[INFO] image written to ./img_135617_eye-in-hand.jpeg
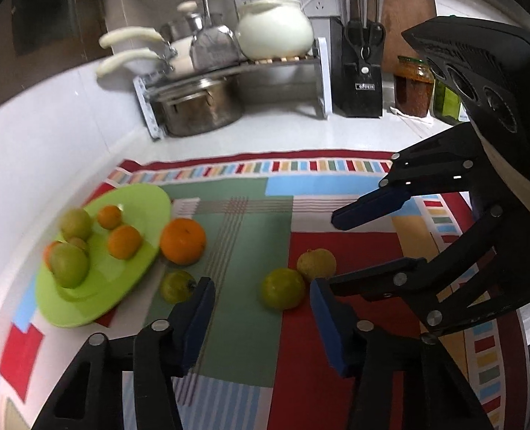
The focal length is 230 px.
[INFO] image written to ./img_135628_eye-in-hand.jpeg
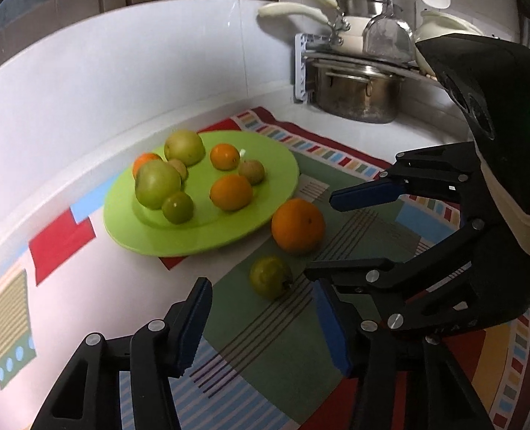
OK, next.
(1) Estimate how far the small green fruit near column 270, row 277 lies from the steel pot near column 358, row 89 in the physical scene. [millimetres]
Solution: 383
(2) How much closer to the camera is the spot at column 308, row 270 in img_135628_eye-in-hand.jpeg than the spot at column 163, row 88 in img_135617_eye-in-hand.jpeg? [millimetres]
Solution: 256
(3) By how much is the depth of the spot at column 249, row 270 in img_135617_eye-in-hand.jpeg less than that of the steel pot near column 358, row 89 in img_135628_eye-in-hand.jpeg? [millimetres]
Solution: 168
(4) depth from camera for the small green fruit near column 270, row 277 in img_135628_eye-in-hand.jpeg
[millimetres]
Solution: 138
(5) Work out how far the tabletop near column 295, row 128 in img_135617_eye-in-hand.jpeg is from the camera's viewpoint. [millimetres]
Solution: 402
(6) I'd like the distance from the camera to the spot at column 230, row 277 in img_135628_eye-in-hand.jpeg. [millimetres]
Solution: 164
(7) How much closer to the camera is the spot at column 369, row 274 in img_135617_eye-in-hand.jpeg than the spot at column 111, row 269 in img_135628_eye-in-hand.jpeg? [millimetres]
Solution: 64
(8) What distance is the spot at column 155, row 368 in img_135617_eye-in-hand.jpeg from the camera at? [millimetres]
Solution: 51
